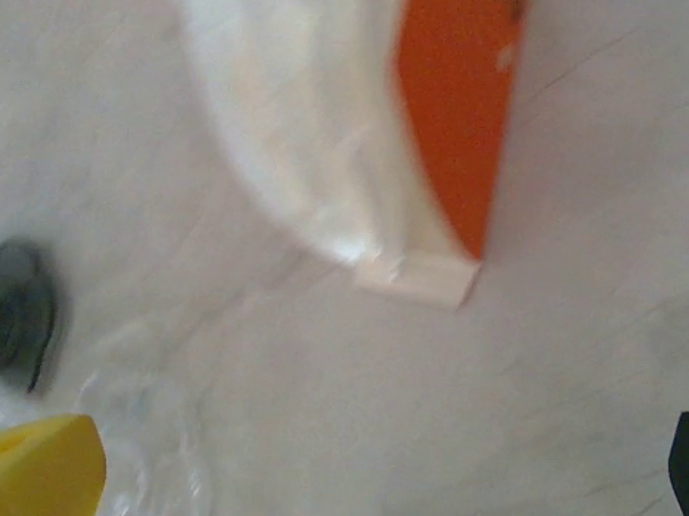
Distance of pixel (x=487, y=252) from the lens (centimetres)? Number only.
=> 20.3
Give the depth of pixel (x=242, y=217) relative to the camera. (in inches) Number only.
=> 10.4
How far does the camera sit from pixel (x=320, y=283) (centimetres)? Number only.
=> 23.8
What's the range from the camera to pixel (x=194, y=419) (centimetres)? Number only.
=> 26.3
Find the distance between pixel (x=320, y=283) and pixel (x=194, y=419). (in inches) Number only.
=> 3.4
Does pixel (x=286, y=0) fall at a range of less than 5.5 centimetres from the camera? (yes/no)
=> No
